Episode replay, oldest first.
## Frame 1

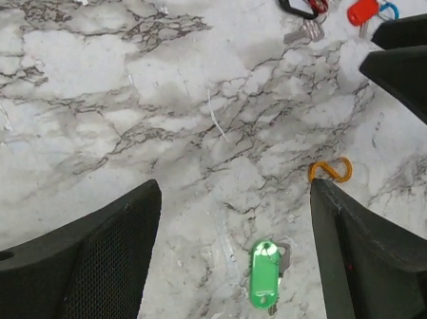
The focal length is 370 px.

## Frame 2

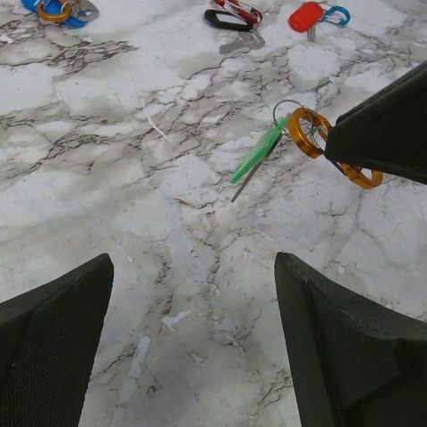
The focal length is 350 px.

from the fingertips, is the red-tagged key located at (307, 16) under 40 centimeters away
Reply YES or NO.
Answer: YES
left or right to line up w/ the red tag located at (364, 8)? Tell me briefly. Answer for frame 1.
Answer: My answer: right.
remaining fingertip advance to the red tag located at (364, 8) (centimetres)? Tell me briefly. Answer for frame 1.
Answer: About 27.5 centimeters, forward only.
